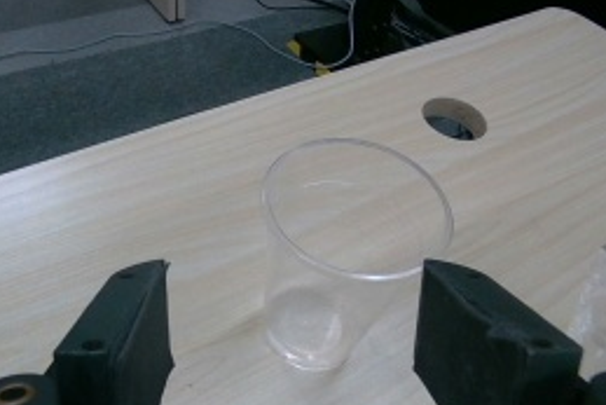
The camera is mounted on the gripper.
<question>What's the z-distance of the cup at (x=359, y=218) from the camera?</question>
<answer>23.4 cm.</answer>
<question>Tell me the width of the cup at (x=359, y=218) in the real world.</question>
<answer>6.1 cm.</answer>
